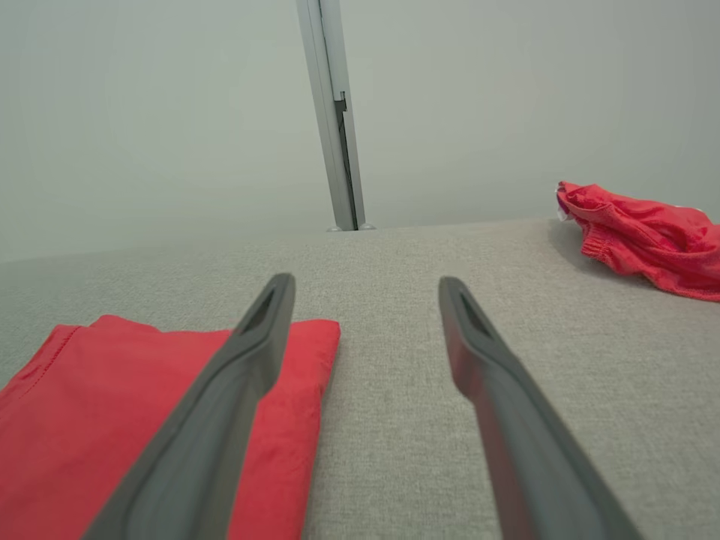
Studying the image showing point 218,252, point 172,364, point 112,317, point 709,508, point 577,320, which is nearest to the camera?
point 709,508

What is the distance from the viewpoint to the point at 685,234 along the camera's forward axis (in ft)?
0.903

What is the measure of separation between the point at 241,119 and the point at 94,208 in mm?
432

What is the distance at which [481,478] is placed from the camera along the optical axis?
18.3 cm

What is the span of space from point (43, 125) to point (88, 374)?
808mm

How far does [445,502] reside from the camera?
0.176 metres

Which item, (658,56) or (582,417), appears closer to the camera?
(582,417)

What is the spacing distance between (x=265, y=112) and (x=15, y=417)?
2.015 ft

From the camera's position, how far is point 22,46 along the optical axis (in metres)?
0.682

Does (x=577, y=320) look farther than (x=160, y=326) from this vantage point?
No

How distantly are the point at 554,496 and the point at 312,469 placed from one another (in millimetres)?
159

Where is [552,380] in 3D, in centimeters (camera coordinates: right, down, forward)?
(12.2, 7.0, 22.7)

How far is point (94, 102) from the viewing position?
72.2 cm

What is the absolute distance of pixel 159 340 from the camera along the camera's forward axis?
0.886ft

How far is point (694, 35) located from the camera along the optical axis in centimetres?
54.0

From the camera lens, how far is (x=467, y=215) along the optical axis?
0.742 metres

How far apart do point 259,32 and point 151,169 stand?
0.363 m

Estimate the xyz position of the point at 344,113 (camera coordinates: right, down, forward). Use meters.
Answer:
(-0.028, -0.292, 0.681)

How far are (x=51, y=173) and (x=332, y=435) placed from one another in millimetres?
954

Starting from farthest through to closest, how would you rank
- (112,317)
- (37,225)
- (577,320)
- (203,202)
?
(37,225) > (203,202) > (112,317) > (577,320)

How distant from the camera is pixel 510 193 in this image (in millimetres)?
709

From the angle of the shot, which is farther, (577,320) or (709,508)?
(577,320)

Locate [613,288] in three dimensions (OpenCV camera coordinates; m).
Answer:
(0.212, 0.015, 0.297)
